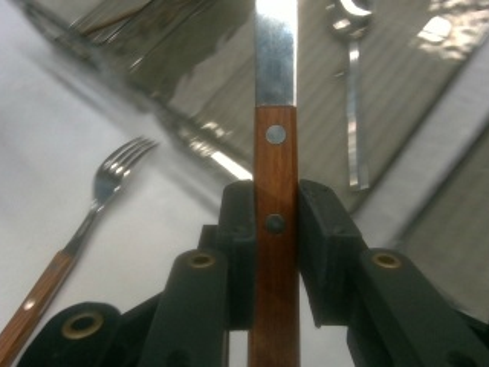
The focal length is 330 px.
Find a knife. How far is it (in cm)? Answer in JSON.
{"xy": [274, 337], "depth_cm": 8.1}
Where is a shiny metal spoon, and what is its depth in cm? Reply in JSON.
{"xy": [347, 16], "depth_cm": 27.0}
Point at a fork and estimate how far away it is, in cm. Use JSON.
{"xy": [113, 170], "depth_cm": 24.3}
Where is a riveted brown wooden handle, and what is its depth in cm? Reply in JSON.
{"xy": [11, 340], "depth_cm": 21.0}
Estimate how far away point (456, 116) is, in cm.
24.1
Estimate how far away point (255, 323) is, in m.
0.082
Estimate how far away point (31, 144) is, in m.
0.284
